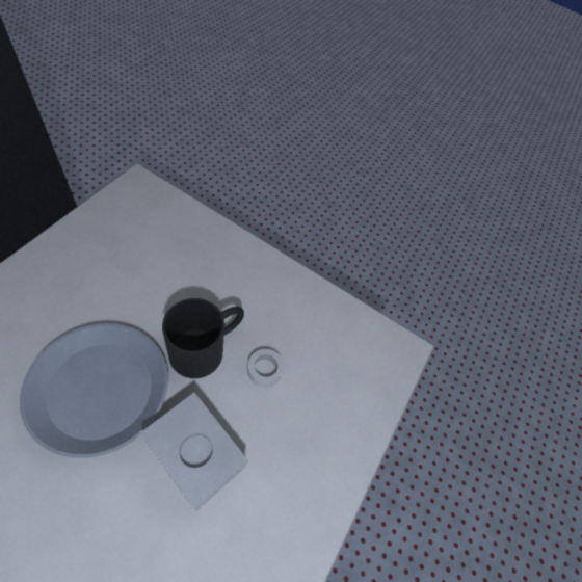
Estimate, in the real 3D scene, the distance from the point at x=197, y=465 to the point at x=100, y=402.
153 mm

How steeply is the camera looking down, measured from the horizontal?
58 degrees

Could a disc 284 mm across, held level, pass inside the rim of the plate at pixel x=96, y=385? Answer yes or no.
No

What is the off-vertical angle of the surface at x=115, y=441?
48 degrees

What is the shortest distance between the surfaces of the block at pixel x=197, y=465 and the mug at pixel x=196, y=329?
34 mm

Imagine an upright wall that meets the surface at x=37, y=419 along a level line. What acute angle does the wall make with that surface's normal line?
44 degrees

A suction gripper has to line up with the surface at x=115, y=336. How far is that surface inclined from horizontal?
44 degrees

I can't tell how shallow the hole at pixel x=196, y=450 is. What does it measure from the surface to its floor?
13 mm

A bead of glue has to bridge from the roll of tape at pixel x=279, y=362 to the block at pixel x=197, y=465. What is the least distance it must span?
75 mm

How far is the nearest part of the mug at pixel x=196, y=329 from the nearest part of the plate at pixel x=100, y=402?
5 mm

